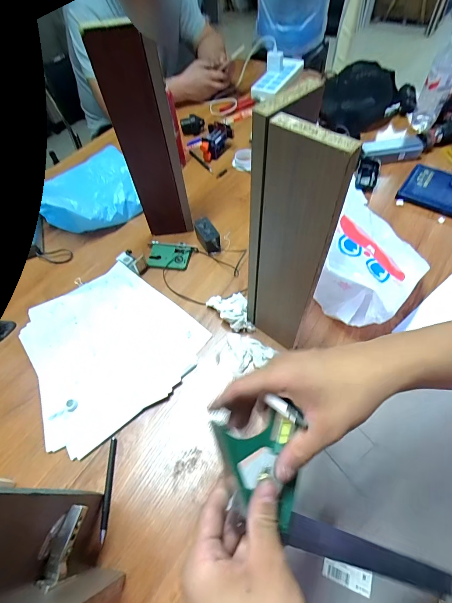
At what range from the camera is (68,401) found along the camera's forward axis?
0.531 m

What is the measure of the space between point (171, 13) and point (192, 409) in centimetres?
132.4

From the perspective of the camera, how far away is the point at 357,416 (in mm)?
239

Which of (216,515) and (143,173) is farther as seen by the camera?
(143,173)

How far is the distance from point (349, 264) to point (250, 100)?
2.636 feet

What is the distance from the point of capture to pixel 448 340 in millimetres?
242

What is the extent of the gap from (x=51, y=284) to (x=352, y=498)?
2.291 feet

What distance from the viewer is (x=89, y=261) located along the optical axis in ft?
2.364

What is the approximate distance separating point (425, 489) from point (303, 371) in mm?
346

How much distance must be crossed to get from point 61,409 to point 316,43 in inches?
58.53

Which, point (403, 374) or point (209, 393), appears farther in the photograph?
point (209, 393)

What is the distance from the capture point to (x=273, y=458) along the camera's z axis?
273mm

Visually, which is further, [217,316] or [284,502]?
[217,316]

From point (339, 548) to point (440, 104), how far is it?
1096 millimetres

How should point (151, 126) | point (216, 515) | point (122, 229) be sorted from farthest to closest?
1. point (122, 229)
2. point (151, 126)
3. point (216, 515)

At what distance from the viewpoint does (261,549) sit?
213 mm

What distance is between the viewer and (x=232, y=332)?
0.594 meters

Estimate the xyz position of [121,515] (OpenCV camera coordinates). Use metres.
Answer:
(-0.153, 0.310, 0.448)

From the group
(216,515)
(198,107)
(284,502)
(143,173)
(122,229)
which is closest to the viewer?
(216,515)

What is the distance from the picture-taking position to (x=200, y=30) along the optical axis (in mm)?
1147

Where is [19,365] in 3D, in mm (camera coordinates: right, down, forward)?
(-400, 124, 595)

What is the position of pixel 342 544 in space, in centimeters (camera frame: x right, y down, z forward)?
(10.5, 22.0, 27.8)

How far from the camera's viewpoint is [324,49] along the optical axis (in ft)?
4.058
